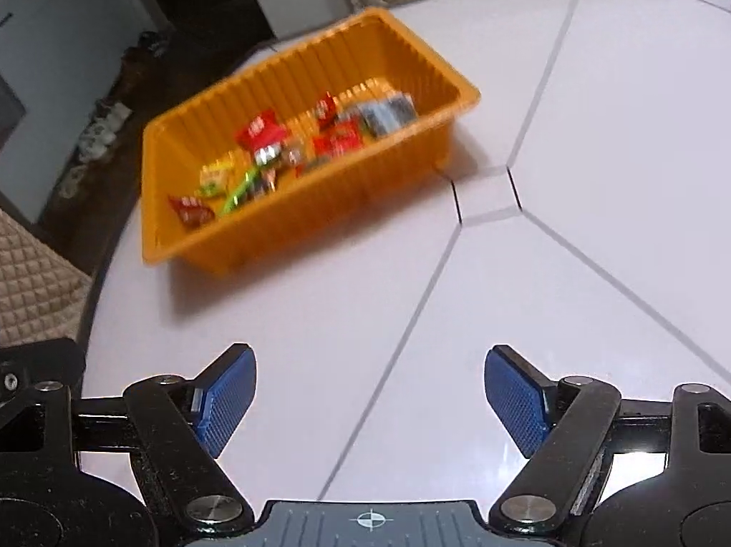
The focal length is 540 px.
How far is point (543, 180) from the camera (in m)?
0.392
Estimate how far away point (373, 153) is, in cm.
36.9
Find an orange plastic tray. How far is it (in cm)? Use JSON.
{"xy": [369, 56], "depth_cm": 52.8}
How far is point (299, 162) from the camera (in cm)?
47.5
